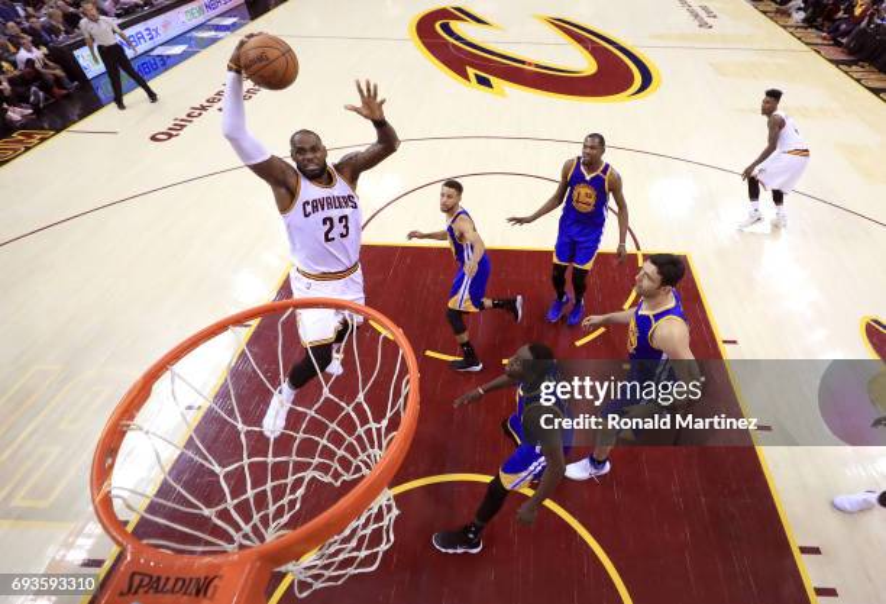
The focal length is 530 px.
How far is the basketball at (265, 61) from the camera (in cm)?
282.0
